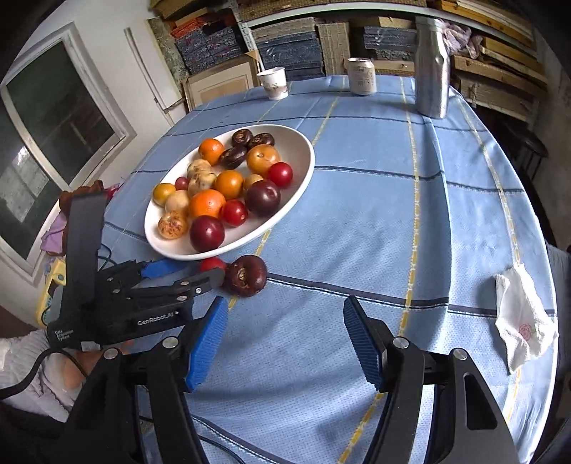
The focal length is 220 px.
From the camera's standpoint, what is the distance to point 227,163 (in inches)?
12.39

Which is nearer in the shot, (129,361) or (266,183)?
(129,361)

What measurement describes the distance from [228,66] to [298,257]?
151.2 centimetres

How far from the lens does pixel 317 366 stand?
0.16m

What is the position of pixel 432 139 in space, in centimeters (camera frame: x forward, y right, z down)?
(26.2, 22.9, -16.5)

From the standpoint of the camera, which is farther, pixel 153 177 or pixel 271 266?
pixel 153 177

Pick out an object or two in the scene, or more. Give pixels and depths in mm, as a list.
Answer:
- chestnut (246,275): 202 mm
- tomato (212,264): 212 mm

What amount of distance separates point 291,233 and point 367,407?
18.6cm

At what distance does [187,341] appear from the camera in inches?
3.05

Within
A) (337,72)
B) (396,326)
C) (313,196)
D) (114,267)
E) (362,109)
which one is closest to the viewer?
(396,326)

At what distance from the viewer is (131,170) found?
1129 mm

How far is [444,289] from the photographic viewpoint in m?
0.15

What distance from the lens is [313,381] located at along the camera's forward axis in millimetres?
148

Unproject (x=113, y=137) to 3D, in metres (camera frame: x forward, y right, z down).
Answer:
(1.010, -1.177, -0.714)

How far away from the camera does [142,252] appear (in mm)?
296

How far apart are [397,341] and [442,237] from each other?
159mm

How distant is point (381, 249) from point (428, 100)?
345 millimetres

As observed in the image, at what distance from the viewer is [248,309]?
0.661 feet
